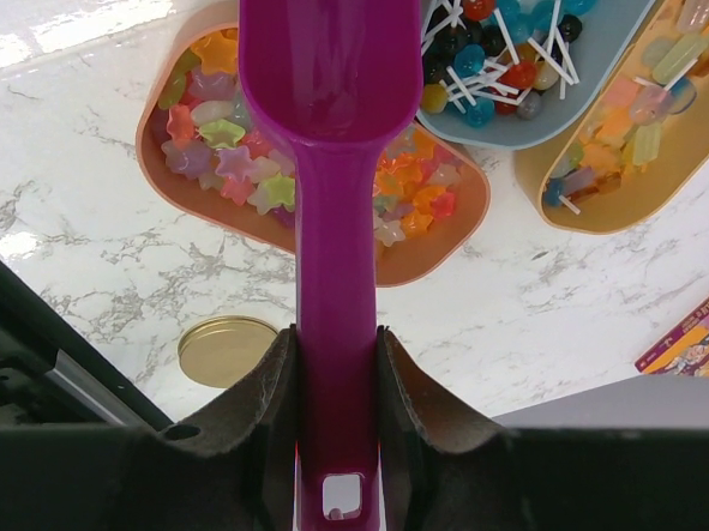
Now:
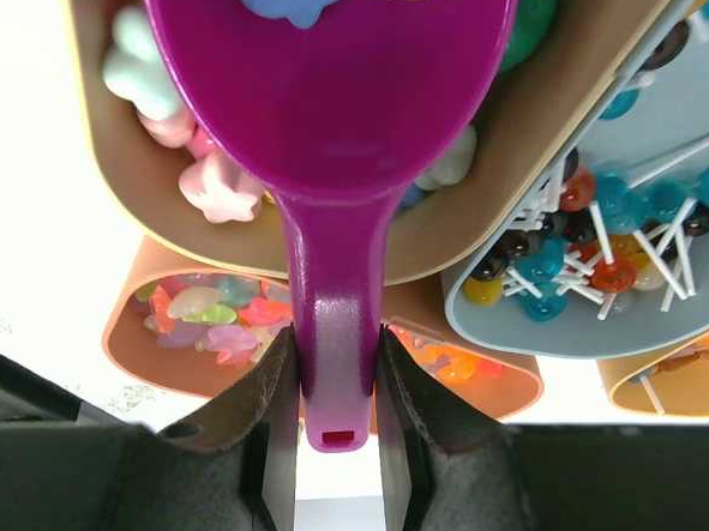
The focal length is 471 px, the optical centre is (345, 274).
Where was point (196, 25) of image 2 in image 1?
out of view
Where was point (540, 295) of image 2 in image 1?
[474, 103]
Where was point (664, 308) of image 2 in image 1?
[561, 97]
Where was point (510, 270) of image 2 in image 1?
[448, 68]
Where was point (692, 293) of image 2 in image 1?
[577, 80]
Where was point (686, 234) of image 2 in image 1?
[564, 38]
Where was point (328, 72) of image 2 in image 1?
out of view
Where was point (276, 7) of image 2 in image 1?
out of view
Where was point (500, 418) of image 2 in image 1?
[460, 246]
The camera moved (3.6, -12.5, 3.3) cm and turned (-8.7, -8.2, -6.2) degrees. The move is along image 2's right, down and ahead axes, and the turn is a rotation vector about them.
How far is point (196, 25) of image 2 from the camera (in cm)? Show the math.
Match in image 1: out of view, so can't triangulate
Estimated depth: about 7.5 cm
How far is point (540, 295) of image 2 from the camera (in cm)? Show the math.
Match in image 1: (474, 103)
Lens distortion: small
With the camera's turn undone = (474, 103) rotated by (8.7, 8.2, 6.2) degrees = (587, 25)
Shift in y = 25 - 295 = -270 px
Pixels from centre = 25 - 274 = -249 px
Depth = (focal length * move down - pixels from centre * move ahead) / shift = (471 * (-12.5) - (-249) * 3.3) / (-270) = (-5887.5 - (-821.7)) / (-270) = -5065.8 / (-270) = 18.8 cm
